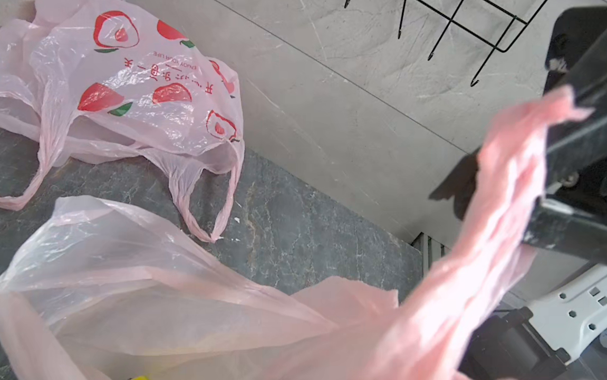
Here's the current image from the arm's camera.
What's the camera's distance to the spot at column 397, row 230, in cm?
Roughly 74.9 cm

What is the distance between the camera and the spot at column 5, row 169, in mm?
Roughly 411 mm

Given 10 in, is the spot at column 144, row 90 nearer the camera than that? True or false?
False

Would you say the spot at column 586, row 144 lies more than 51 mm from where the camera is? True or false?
True

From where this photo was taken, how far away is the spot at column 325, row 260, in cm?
Roughly 54.6 cm

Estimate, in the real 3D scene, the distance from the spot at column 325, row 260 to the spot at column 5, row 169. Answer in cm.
Roughly 42.7 cm

